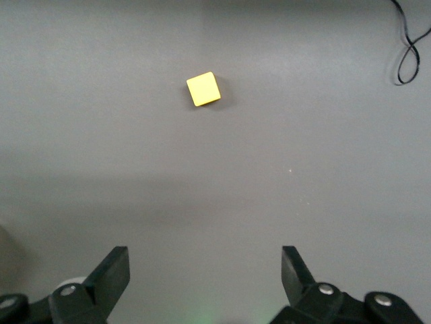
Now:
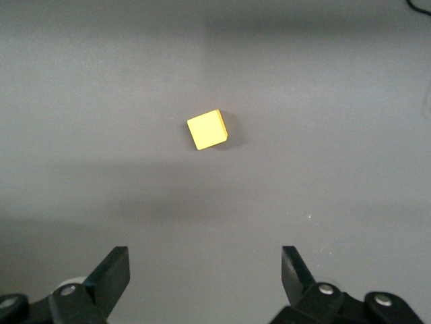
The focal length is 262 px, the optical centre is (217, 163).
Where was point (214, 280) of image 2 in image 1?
[207, 229]
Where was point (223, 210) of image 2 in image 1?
[216, 165]
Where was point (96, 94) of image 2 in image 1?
[106, 59]
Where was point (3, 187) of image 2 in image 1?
[18, 144]
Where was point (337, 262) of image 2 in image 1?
[313, 212]
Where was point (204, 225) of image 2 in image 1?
[199, 178]
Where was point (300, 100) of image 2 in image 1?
[282, 67]
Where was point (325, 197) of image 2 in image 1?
[303, 153]
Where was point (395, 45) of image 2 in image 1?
[361, 22]
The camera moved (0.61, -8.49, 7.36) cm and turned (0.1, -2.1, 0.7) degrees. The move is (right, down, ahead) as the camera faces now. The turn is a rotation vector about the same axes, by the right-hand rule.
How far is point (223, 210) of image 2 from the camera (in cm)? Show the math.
In image 1: (216, 165)
Lens distortion: small
Corrected for the turn = (216, 165) rotated by (-0.1, 2.1, -0.7) degrees = (226, 165)
Disparity in y = 165 - 210 = -45 px
Pixels from centre = 165 - 163 = 2 px
Depth = (focal length * move down - pixels from centre * move ahead) / disparity = (262 * (-8.49) - 2 * 7.36) / (-45) = (-2224.38 - 14.72) / (-45) = -2239.1 / (-45) = 49.8 cm
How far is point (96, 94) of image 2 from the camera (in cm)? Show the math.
In image 1: (106, 59)
Lens distortion: small
Corrected for the turn = (106, 59) rotated by (-0.1, 2.1, -0.7) degrees = (116, 62)
Disparity in y = 62 - 94 = -32 px
Pixels from centre = 62 - 163 = -101 px
Depth = (focal length * move down - pixels from centre * move ahead) / disparity = (262 * (-8.49) - (-101) * 7.36) / (-32) = (-2224.38 - (-743.36)) / (-32) = -1481.02 / (-32) = 46.3 cm
